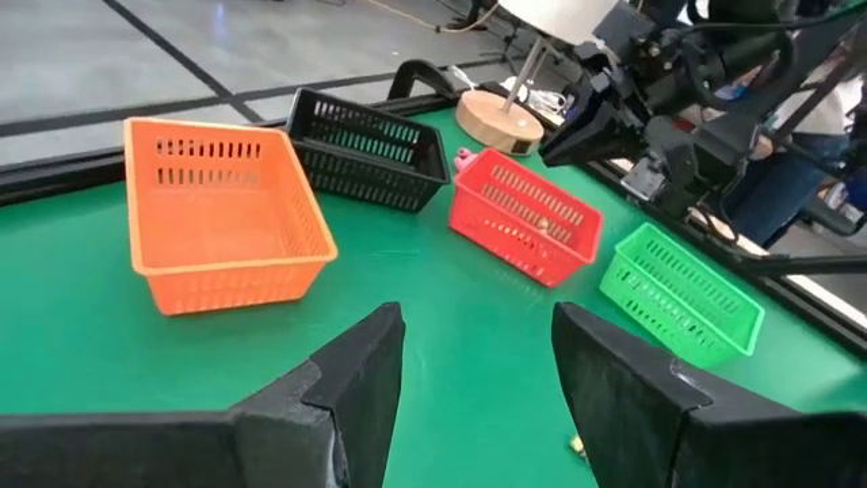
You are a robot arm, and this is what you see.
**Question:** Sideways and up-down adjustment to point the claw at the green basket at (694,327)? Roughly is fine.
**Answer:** 0.24 m to the right, 0.16 m down

